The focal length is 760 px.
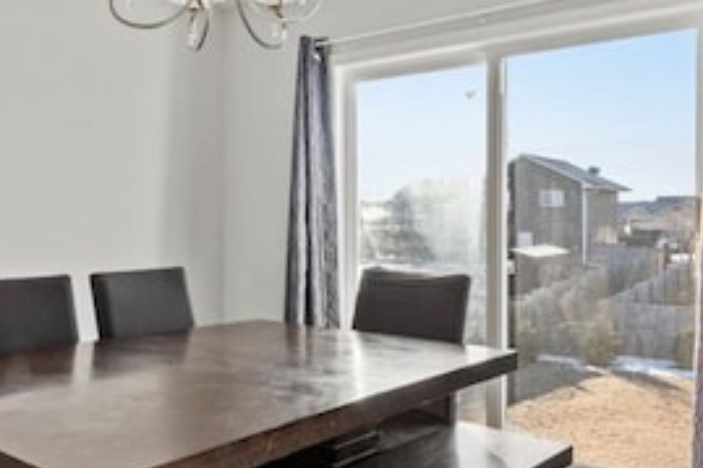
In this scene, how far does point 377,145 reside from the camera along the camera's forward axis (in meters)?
4.32

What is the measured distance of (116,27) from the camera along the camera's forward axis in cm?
415

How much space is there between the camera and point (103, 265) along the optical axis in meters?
4.09

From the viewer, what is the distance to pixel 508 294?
148 inches

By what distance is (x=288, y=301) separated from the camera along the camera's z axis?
426cm

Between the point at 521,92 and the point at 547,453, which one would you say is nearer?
the point at 547,453

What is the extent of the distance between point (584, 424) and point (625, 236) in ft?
2.84

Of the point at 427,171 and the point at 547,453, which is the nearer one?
the point at 547,453

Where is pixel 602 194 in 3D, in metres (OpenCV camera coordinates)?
(1.07, -0.17, 3.51)

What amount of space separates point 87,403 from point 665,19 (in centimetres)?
283

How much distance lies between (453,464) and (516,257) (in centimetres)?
156

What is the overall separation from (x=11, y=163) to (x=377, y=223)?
1.98 m

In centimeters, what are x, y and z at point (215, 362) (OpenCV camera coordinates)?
(-41, 38, 224)

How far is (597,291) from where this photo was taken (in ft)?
11.5

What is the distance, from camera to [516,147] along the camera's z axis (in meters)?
3.74

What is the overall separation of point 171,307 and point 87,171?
1.38 m

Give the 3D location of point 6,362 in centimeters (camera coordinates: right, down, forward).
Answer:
(-102, 38, 214)

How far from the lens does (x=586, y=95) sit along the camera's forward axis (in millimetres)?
3544

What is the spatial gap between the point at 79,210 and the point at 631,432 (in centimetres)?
286

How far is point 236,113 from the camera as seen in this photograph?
472 centimetres

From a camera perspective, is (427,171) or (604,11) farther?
(427,171)

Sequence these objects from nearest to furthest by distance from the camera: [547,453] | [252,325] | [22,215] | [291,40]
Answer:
[547,453], [252,325], [22,215], [291,40]

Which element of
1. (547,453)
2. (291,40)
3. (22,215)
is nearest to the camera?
(547,453)
